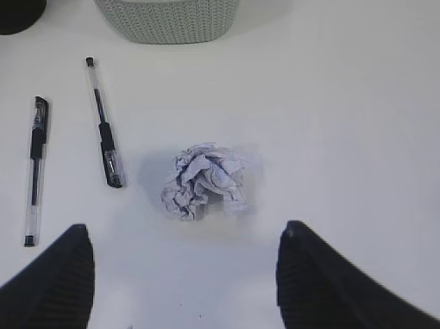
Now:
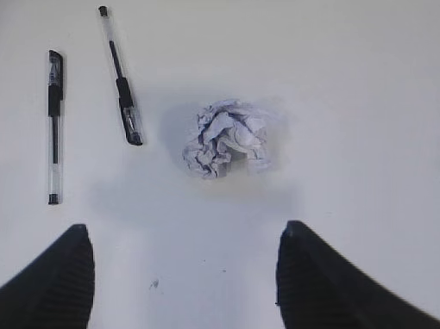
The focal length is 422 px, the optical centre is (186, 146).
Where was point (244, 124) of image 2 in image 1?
[221, 166]
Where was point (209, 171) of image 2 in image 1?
[186, 213]
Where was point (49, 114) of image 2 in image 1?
[31, 157]
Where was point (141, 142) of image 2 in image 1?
[120, 184]
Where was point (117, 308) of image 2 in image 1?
out of view
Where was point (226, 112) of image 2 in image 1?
[203, 154]
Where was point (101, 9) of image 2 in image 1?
[88, 59]
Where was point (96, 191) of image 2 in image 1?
hidden
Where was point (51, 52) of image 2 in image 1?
[37, 98]
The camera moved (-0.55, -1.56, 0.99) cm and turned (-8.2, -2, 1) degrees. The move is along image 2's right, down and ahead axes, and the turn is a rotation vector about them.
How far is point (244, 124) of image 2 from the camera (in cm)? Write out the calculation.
Same point in image 1: (221, 166)
Lens distortion: small
With the camera's turn undone = (221, 166) rotated by (8.2, 2, -1) degrees = (236, 105)
Shift in y = 105 - 124 = -19 px
Pixels from centre = 105 - 146 = -41 px
Depth = (focal length · move down - pixels from centre · move ahead) / shift = (422 · (-1.56) - (-41) · 0.99) / (-19) = (-658.32 - (-40.59)) / (-19) = -617.73 / (-19) = 32.5 cm
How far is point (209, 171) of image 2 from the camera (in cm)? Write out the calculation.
Same point in image 1: (186, 213)
Lens distortion: small
With the camera's turn undone = (186, 213) rotated by (8.2, 2, -1) degrees = (201, 152)
Shift in y = 152 - 171 = -19 px
Pixels from centre = 152 - 146 = 6 px
Depth = (focal length · move down - pixels from centre · move ahead) / shift = (422 · (-1.56) - 6 · 0.99) / (-19) = (-658.32 - 5.94) / (-19) = -664.26 / (-19) = 35.0 cm
